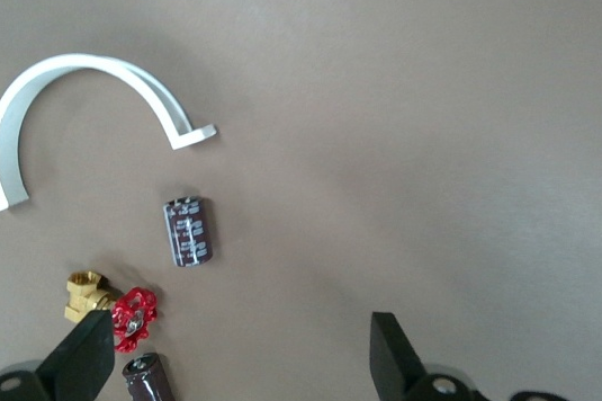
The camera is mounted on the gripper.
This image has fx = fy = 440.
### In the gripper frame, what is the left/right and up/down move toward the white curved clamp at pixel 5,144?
19.7 centimeters left, 6.7 centimeters up

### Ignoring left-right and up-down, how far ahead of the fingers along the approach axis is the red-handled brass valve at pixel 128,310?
15.4 centimeters

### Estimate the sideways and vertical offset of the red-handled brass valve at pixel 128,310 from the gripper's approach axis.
9.4 centimeters left, 5.5 centimeters down

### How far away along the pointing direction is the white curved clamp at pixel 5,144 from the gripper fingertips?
18.2 centimeters

